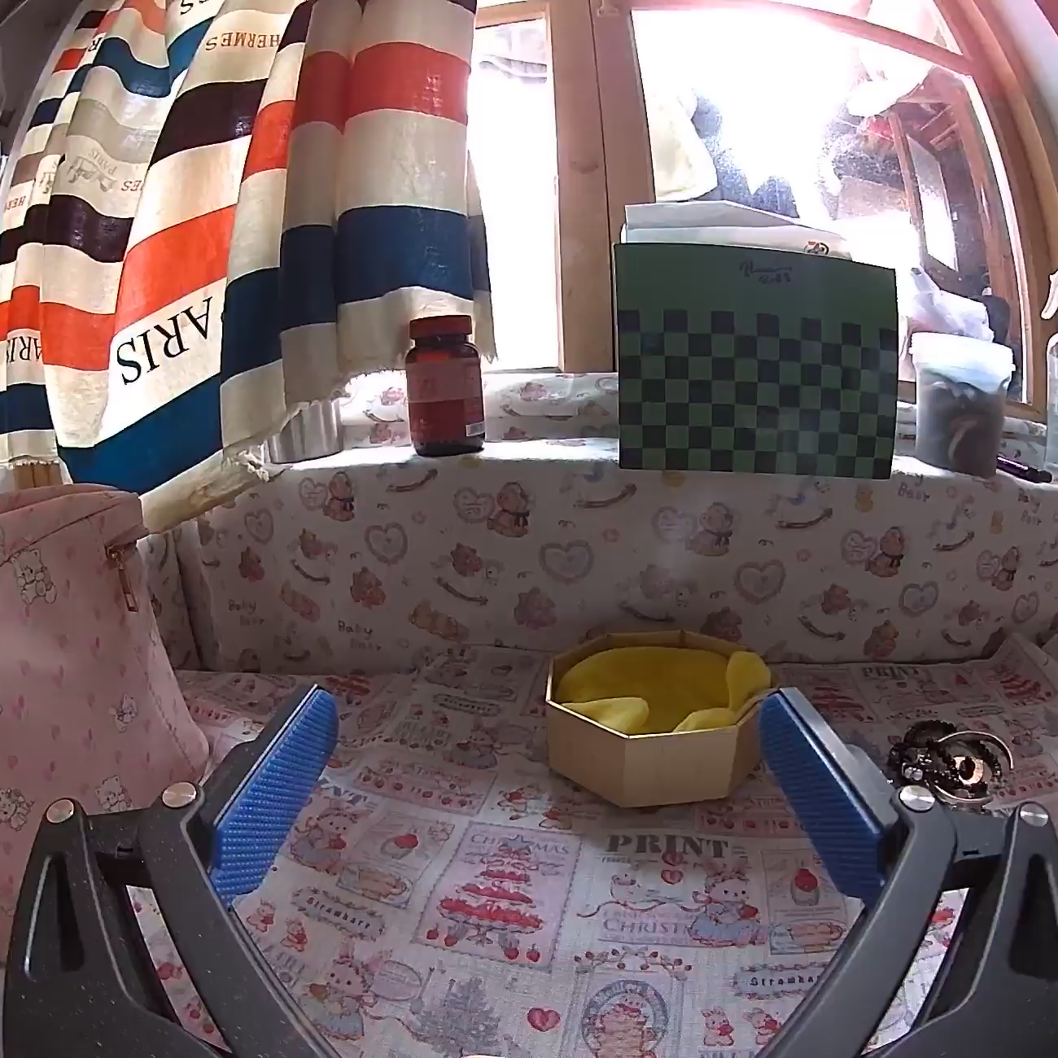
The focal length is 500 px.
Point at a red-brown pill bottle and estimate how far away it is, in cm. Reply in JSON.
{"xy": [446, 387], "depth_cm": 33.7}
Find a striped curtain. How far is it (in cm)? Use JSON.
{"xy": [222, 204], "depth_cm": 28.5}
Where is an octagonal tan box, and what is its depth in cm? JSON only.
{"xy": [649, 754], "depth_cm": 19.9}
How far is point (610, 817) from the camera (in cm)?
20.6
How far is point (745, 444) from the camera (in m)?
0.268
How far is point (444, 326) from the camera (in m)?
0.333
